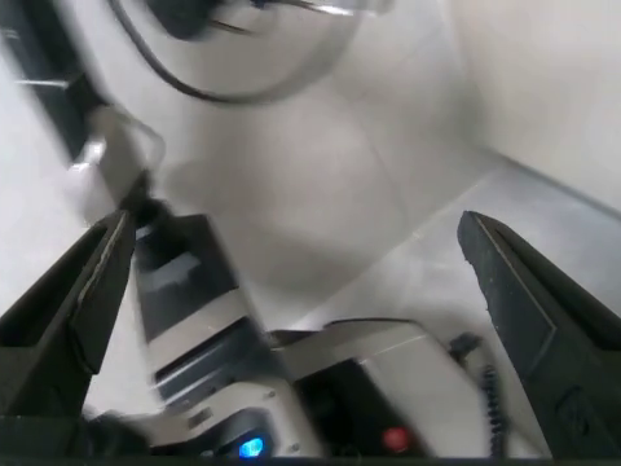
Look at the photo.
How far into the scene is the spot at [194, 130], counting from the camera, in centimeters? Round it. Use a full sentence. Relative to the camera, the spot at [194, 130] sits at a depth of 68 cm.
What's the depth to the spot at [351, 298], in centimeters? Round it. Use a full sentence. In this image, the depth of the spot at [351, 298] is roughly 99 cm.
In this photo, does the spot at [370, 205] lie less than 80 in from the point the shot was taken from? Yes
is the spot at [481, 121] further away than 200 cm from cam No
